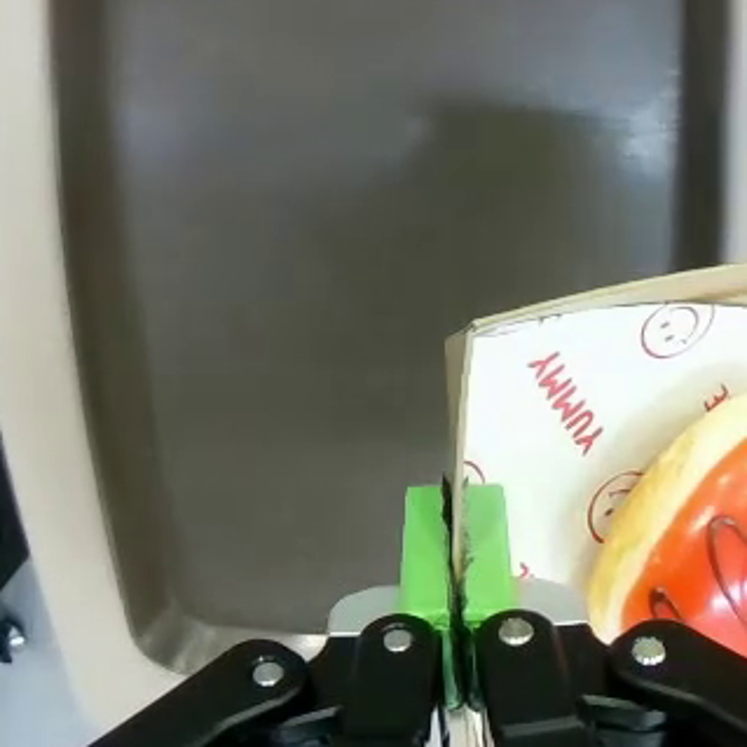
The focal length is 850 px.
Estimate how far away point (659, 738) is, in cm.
9.2
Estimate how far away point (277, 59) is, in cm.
34.7
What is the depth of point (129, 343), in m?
0.38
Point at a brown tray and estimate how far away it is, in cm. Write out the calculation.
Pixel: (364, 127)
Edge pixels: (67, 262), (719, 220)
Apparent size = sqrt((719 - 67)^2 + (262 - 220)^2) = 653 px
Actual size: about 28.8 cm
Distance from the camera = focal length * actual size / apparent size = 850 * 28.8 / 653 = 37.5 cm
